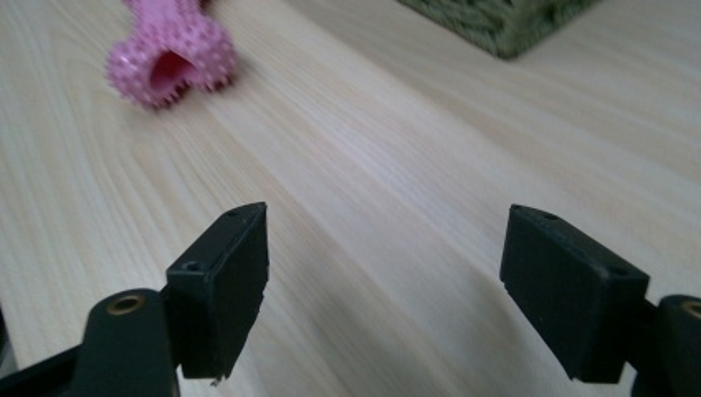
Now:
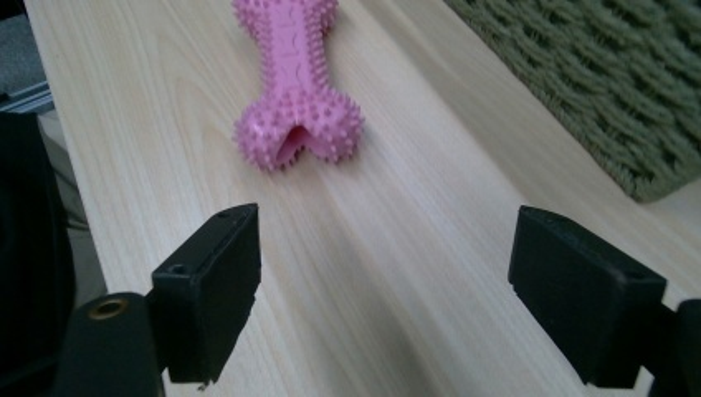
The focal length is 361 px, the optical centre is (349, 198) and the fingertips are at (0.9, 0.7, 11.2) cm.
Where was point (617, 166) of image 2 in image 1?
[478, 32]
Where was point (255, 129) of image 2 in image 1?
[121, 58]
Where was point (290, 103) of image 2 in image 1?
[155, 32]
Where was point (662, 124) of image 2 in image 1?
out of view
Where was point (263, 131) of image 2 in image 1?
[128, 57]
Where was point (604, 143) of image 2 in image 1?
[459, 13]
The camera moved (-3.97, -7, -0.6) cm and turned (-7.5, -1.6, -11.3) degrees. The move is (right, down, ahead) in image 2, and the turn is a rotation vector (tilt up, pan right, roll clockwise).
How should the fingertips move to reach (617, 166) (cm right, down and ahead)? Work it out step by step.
Match in image 1: (478, 32)
Lens distortion: small
With the camera's turn undone = (478, 32) rotated by (7.5, 1.6, 11.3) degrees = (536, 1)
Disparity in y = 1 - 166 = -165 px
Pixels from centre = 1 - 198 = -197 px
Depth = (focal length * move down - pixels from centre * move ahead) / disparity = (361 * (-7) - (-197) * (-0.6)) / (-165) = (-2527 - 118.2) / (-165) = -2645.2 / (-165) = 16.0 cm
Right of the camera = (x - centre x) * depth / focal length = (617 - 349) * 16.0 / 361 = 11.9 cm
Down from the camera = (y - centre y) * depth / focal length = (166 - 198) * 16.0 / 361 = -1.4 cm
From the fingertips = (right, down, depth) - fingertips = (11.9, -1.4, 16.0) - (0.9, 0.7, 11.2) = (11.0, -2.1, 4.8) cm
Between the fingers? no
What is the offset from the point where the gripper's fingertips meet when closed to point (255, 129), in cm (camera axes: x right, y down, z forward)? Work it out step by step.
Match in image 1: (121, 58)
Lens distortion: small
With the camera's turn undone = (121, 58) rotated by (7.5, 1.6, 11.3) degrees = (157, -41)
Disparity in y = -41 - 129 = -170 px
Pixels from centre = -41 - 198 = -239 px
Depth = (focal length * move down - pixels from centre * move ahead) / disparity = (361 * (-7) - (-239) * (-0.6)) / (-170) = (-2527 - 143.4) / (-170) = -2670.4 / (-170) = 15.7 cm
Right of the camera = (x - centre x) * depth / focal length = (255 - 349) * 15.7 / 361 = -4.1 cm
Down from the camera = (y - centre y) * depth / focal length = (129 - 198) * 15.7 / 361 = -3.0 cm
From the fingertips = (right, down, depth) - fingertips = (-4.1, -3.0, 15.7) - (0.9, 0.7, 11.2) = (-5.0, -3.7, 4.5) cm
Between the fingers? no
